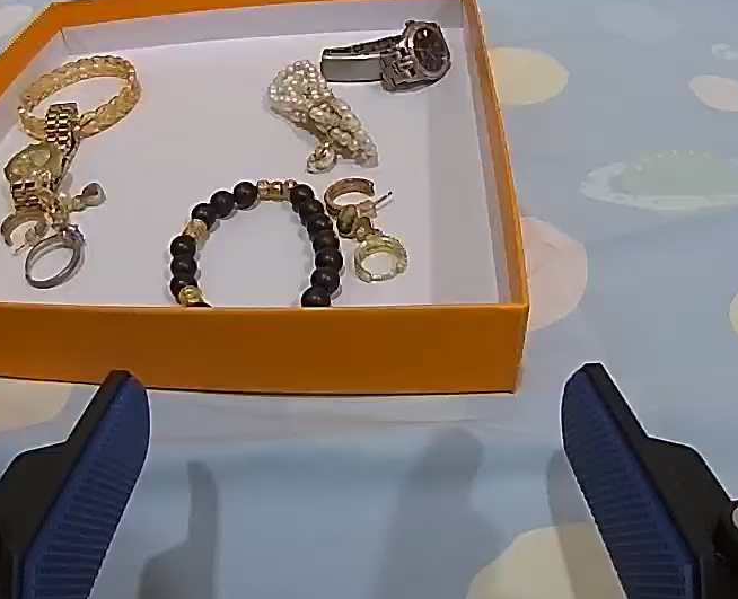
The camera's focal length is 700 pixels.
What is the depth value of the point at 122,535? 15.0 centimetres.
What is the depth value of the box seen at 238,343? 16.0 centimetres.
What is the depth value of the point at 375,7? 30.2 centimetres.
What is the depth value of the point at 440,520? 14.9 centimetres.
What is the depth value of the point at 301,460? 16.2 centimetres.
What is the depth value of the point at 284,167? 24.1 centimetres.
